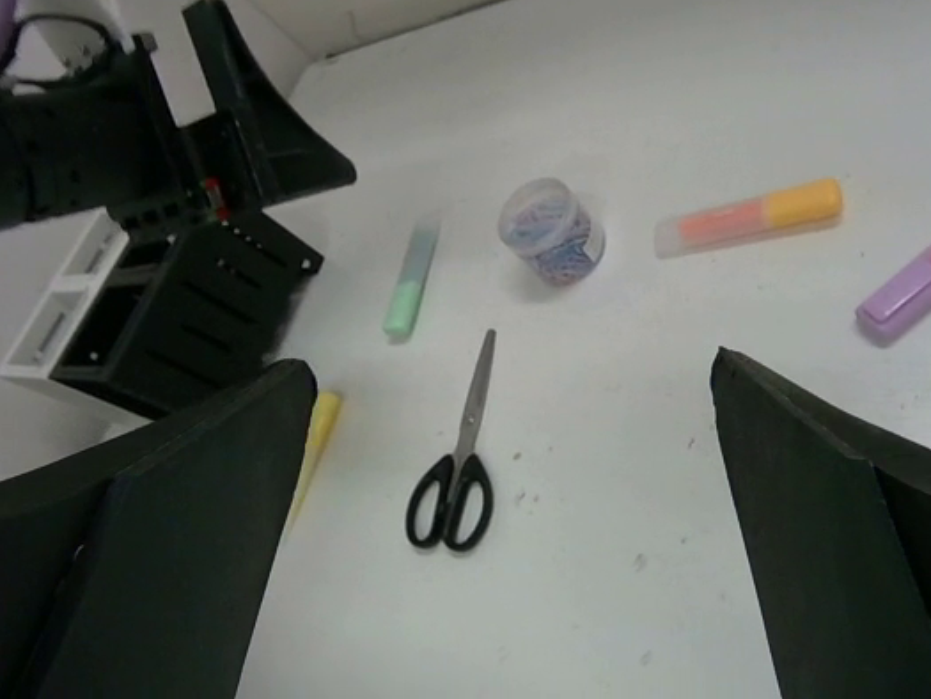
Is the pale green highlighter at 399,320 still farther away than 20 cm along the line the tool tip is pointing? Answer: yes
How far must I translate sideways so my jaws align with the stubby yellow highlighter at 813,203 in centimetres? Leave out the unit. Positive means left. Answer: -17.0
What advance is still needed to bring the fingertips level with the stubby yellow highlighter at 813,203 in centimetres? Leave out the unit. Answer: 21.6
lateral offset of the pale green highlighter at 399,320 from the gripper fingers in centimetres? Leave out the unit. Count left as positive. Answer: +10.1
